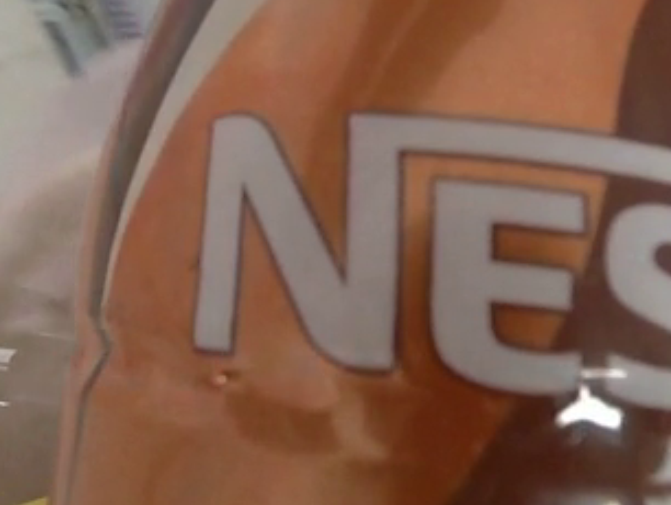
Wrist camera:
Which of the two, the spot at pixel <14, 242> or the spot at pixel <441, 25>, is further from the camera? the spot at pixel <14, 242>
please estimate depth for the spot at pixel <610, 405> 2.1 inches
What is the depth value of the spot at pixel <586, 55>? 2.3 inches
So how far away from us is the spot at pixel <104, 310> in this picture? 2.5 inches
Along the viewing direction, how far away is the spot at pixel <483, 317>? 2.2 inches
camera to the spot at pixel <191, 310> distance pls 2.3 inches
